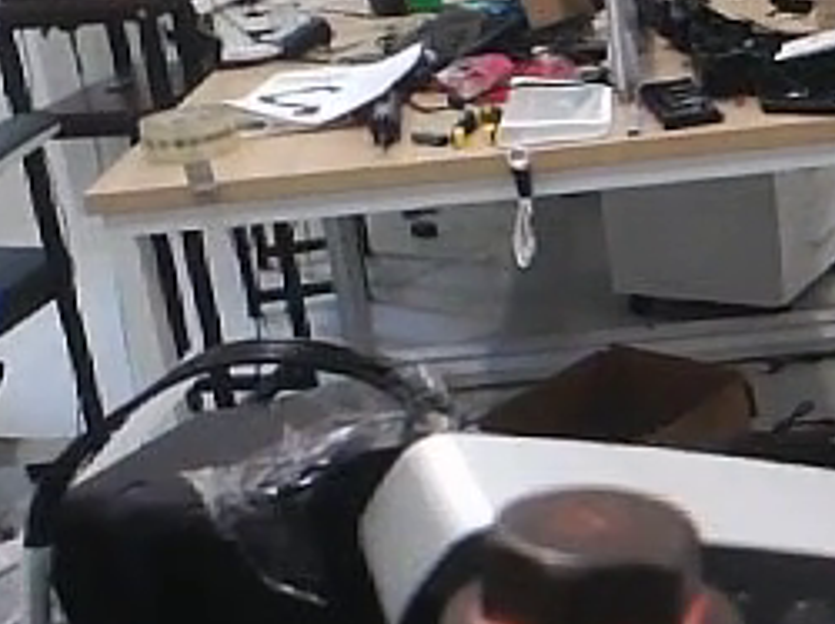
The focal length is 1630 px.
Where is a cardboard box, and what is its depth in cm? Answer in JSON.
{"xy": [626, 395], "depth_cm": 244.8}
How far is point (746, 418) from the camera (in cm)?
240.1
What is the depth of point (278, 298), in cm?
355.7
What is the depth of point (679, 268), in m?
3.389
